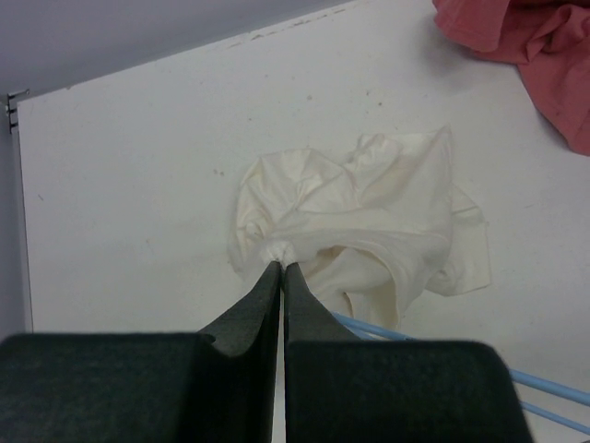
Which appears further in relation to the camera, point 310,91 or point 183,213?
point 310,91

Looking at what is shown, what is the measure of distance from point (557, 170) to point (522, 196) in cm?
6.6

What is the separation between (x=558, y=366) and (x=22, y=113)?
2.869 ft

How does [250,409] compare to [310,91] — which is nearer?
[250,409]

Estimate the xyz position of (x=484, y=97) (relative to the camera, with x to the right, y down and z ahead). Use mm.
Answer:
(279, -193, 541)

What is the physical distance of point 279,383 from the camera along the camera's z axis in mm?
48

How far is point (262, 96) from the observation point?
0.571 meters

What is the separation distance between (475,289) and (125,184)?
52.0 centimetres

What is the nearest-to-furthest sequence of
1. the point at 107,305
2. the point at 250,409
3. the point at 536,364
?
1. the point at 250,409
2. the point at 536,364
3. the point at 107,305

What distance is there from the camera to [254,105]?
56.7 centimetres

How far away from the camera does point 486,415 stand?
0.098ft

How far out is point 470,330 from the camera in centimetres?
45.0

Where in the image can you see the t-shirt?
(369, 203)

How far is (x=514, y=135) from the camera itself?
1.705 ft

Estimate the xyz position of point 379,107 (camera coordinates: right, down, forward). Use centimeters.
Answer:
(12.0, -17.9, 54.9)

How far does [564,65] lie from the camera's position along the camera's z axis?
0.518 metres

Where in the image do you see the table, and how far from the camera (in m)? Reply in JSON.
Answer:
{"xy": [129, 185], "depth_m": 0.544}

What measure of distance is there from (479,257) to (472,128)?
0.193 m

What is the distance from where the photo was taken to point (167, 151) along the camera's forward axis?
555mm
